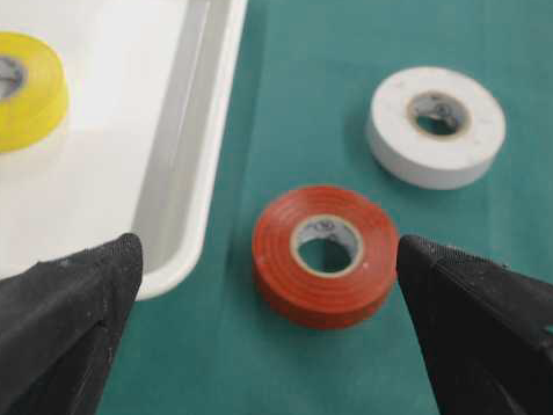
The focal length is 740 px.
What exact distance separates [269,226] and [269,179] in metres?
0.047

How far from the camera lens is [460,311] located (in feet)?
0.413

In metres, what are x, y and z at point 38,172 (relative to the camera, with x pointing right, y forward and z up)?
(-0.127, 0.393, 0.019)

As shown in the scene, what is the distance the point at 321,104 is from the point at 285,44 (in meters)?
0.053

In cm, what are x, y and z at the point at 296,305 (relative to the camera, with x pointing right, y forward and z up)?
(0.9, 34.4, -4.6)

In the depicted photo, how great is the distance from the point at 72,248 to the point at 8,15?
0.176m

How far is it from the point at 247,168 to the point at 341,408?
14.2 centimetres

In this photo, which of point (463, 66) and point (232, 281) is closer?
point (232, 281)

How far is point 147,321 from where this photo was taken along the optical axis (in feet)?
1.154

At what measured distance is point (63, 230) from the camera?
0.375 meters

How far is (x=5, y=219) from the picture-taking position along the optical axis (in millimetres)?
375

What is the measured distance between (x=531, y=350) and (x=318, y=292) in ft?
0.817

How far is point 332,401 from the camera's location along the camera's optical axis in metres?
0.338

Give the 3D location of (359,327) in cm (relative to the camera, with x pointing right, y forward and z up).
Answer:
(4.1, 36.1, -5.9)

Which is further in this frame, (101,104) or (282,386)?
(101,104)

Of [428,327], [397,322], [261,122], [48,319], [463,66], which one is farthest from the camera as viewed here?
[463,66]

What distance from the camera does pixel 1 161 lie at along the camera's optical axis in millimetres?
394

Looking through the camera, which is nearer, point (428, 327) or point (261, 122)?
point (428, 327)

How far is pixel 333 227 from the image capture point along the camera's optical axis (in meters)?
0.377

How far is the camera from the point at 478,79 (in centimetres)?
46.4

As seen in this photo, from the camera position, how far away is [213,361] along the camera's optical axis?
1.128 feet

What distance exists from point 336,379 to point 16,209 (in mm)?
185

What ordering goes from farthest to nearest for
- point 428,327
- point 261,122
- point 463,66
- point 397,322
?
point 463,66
point 261,122
point 397,322
point 428,327
